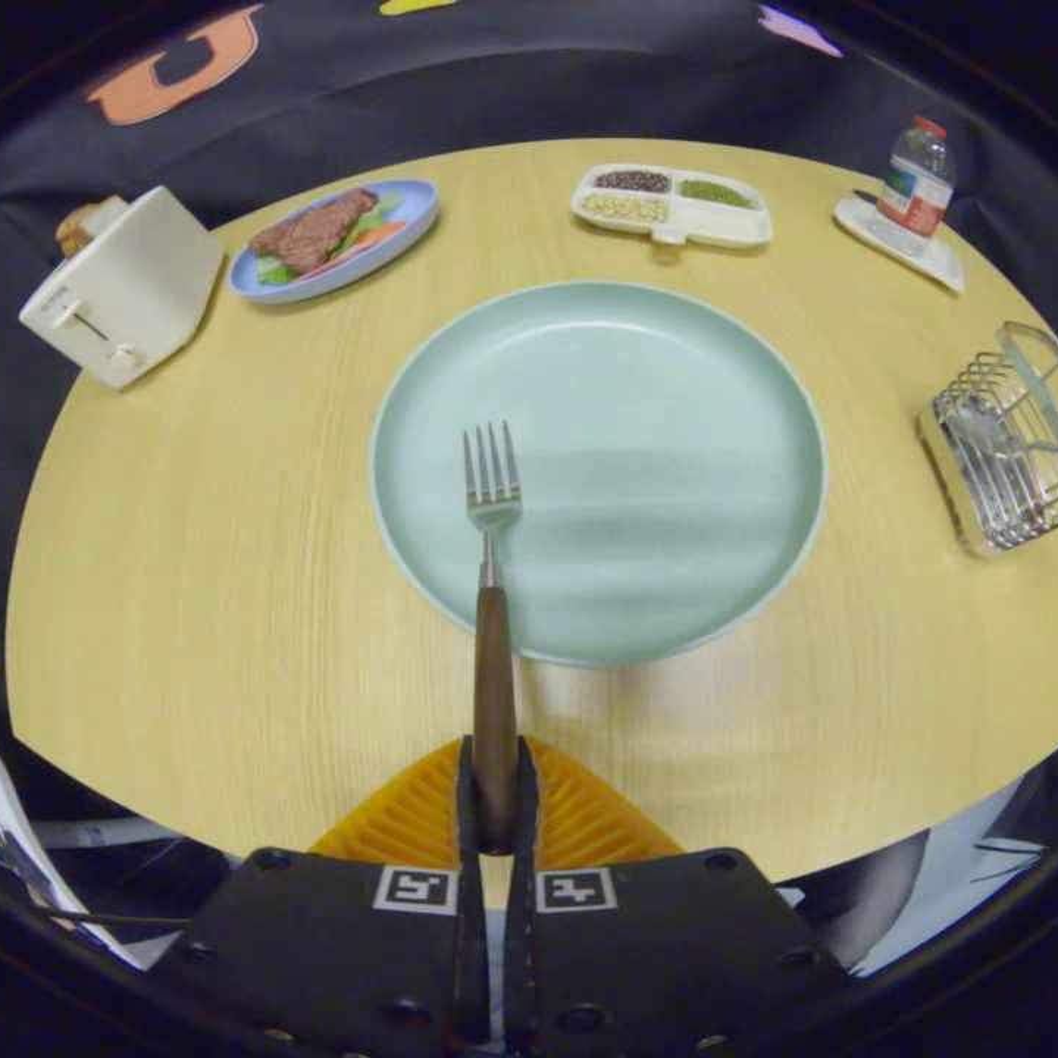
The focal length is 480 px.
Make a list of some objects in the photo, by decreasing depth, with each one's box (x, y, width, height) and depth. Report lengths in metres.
blue oval plate: [228, 179, 210, 125]; 0.312 m
steak: [248, 188, 130, 87]; 0.294 m
white divided tray: [570, 163, 203, 84]; 0.256 m
light green plate: [370, 282, 457, 384]; 0.200 m

